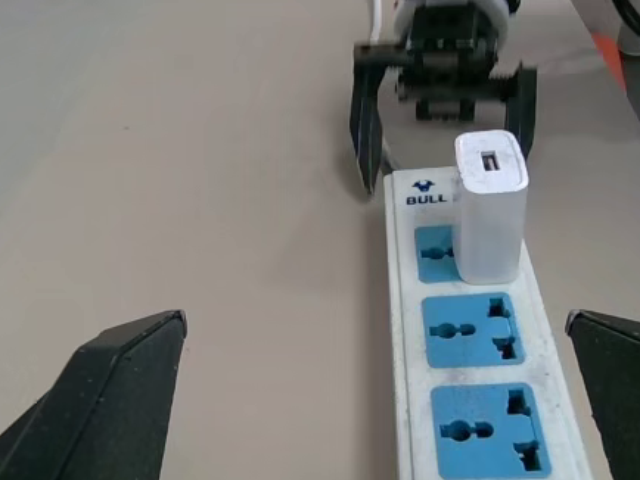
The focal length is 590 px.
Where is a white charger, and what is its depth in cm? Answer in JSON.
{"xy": [491, 206], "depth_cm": 19.8}
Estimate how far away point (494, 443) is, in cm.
17.5
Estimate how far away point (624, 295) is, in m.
0.239
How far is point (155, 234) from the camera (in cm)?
30.4
